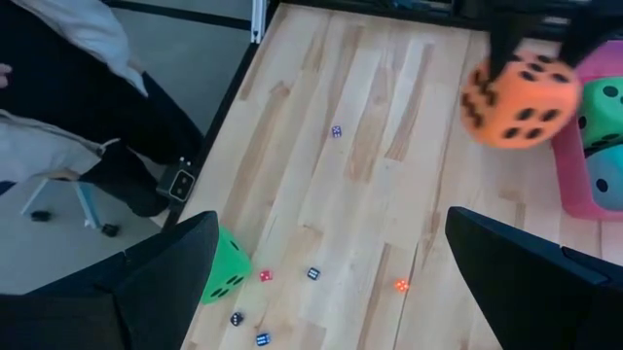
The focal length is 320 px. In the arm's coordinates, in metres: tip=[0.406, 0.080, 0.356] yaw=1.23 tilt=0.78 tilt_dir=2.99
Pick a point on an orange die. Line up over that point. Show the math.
Orange die: at (518, 108)
Going straight down, the gripper lands at: (364, 288)
Offset right in the image ≈ 0.162 m
Offset up in the image ≈ 0.152 m
Image right, in the arm's axes = (cos(yaw), sin(yaw)) = (cos(1.23), sin(1.23)) = (0.334, 0.942)
Image up, in the arm's axes = (-sin(yaw), cos(yaw)) = (-0.942, 0.334)
Move = offset right * image right + offset up * image up = 0.162 * (0.334, 0.942) + 0.152 * (-0.942, 0.334) = (-0.089, 0.203) m
Target = tip + move = (0.406, 0.080) + (-0.089, 0.203) = (0.317, 0.283) m
Length of the move = sqrt((-0.089)^2 + 0.203^2) = 0.222 m
Lined up to begin with (within 0.02 m)? 0.222 >= 0.02, so no
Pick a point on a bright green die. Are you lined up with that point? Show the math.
Bright green die: at (232, 267)
Going straight down, the gripper lands at: (364, 288)
Offset right in the image ≈ -0.169 m
Offset up in the image ≈ 0.023 m
Image right, in the arm's axes = (cos(yaw), sin(yaw)) = (cos(1.23), sin(1.23)) = (0.334, 0.942)
Image up, in the arm's axes = (-sin(yaw), cos(yaw)) = (-0.942, 0.334)
Move = offset right * image right + offset up * image up = -0.169 * (0.334, 0.942) + 0.023 * (-0.942, 0.334) = (-0.078, -0.152) m
Target = tip + move = (0.406, 0.080) + (-0.078, -0.152) = (0.328, -0.072) m
Length of the move = sqrt((-0.078)^2 + (-0.152)^2) = 0.171 m
Lined up (within 0.02 m)? 0.171 >= 0.02, so no
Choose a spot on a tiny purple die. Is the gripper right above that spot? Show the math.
Tiny purple die: at (336, 129)
Going straight down, the gripper lands at: (364, 288)
Offset right in the image ≈ -0.030 m
Offset up in the image ≈ 0.248 m
Image right, in the arm's axes = (cos(yaw), sin(yaw)) = (cos(1.23), sin(1.23)) = (0.334, 0.942)
Image up, in the arm's axes = (-sin(yaw), cos(yaw)) = (-0.942, 0.334)
Move = offset right * image right + offset up * image up = -0.030 * (0.334, 0.942) + 0.248 * (-0.942, 0.334) = (-0.244, 0.055) m
Target = tip + move = (0.406, 0.080) + (-0.244, 0.055) = (0.162, 0.135) m
Length of the move = sqrt((-0.244)^2 + 0.055^2) = 0.250 m
Lined up (within 0.02 m)? 0.250 >= 0.02, so no
